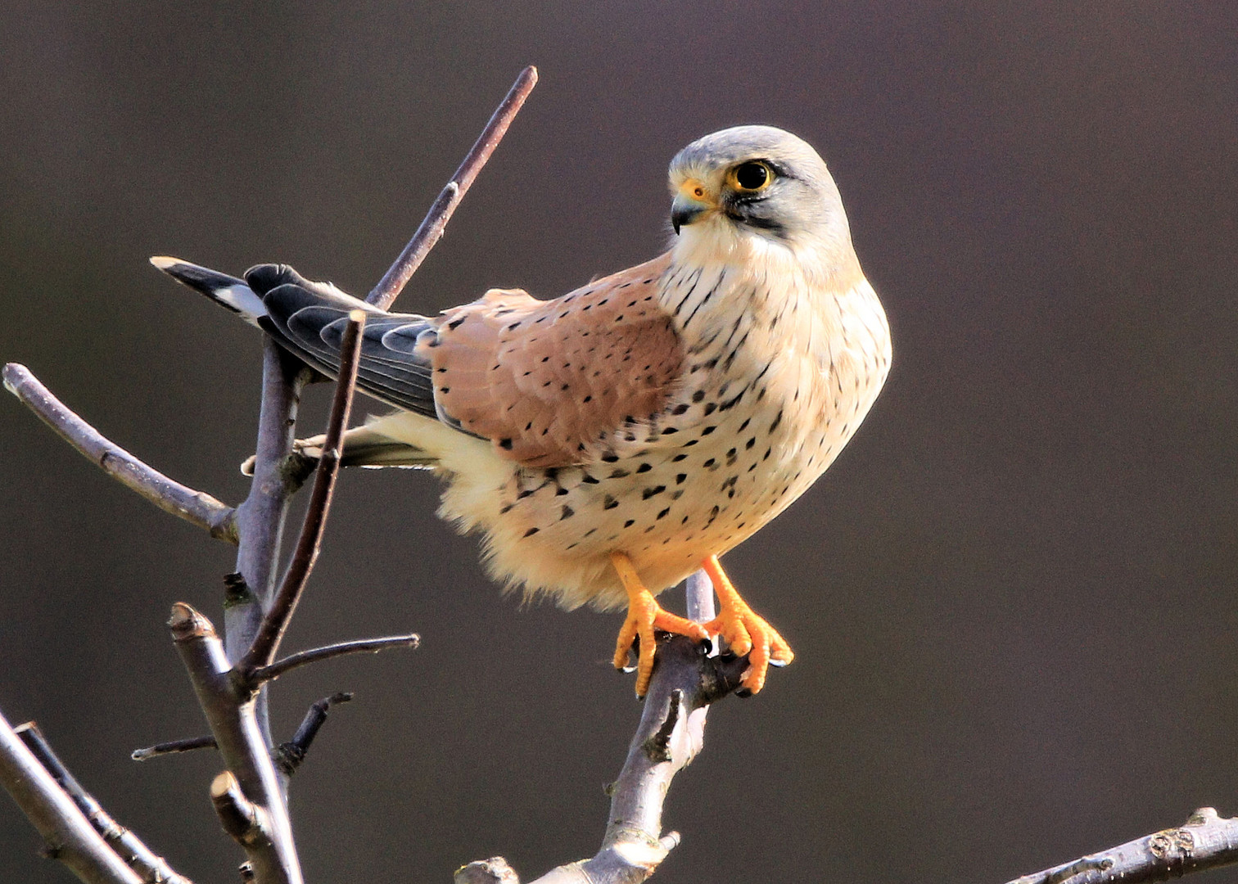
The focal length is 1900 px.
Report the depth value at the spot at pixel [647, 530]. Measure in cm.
48.4 centimeters.
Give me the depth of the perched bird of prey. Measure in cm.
47.4 centimeters.
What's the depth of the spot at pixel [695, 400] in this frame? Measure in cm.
46.4 centimeters.
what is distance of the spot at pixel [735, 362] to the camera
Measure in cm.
46.2 centimeters.
